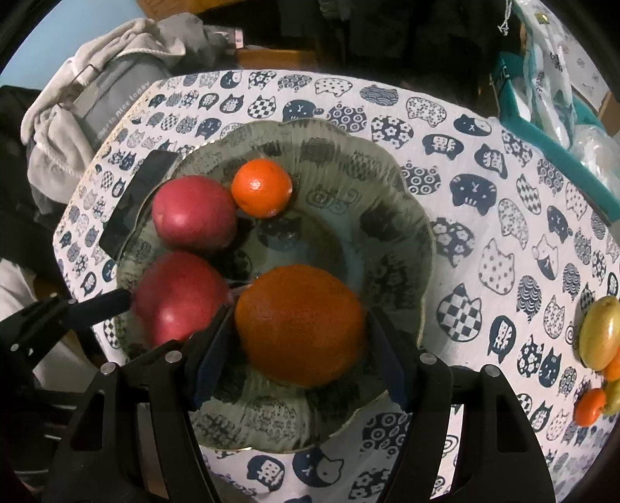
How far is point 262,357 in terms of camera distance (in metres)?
0.09

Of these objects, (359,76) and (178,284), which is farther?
(359,76)

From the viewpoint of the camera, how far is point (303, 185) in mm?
210

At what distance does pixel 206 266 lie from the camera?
0.15 meters

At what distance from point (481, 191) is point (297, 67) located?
676mm

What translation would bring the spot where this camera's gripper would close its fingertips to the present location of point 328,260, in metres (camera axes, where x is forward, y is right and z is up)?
(0.050, 0.020, 0.029)

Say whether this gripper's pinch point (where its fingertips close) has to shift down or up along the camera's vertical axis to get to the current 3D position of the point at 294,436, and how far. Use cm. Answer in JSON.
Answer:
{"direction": "down", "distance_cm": 9.7}

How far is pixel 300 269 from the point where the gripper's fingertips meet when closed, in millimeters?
34

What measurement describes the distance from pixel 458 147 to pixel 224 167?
0.754 ft

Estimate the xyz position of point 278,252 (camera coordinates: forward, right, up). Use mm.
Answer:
(195, -17, -1)

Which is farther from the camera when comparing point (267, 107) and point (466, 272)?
point (267, 107)

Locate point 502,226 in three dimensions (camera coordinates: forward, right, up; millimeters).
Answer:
(132, 153, 18)

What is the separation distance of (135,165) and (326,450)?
16.22 inches

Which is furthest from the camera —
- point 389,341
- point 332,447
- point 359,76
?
point 359,76

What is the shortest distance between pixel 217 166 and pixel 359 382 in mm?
234

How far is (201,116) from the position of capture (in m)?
0.28

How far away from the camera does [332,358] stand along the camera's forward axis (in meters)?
0.09

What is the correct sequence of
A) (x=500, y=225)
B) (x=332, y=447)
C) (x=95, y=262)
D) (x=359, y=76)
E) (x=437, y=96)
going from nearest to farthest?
(x=332, y=447) < (x=500, y=225) < (x=95, y=262) < (x=437, y=96) < (x=359, y=76)

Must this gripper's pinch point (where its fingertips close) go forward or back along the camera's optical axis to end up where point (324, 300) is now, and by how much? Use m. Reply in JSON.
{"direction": "back", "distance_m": 0.035}

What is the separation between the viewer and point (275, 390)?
0.15 metres

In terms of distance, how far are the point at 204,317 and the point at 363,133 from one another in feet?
0.67

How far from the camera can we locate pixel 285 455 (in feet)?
0.41

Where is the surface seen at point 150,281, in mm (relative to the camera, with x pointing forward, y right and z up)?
(130, -94, -19)

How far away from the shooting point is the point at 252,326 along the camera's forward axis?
0.314ft

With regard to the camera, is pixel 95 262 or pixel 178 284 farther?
pixel 95 262

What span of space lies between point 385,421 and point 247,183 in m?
0.19

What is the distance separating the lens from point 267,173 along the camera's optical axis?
0.570ft
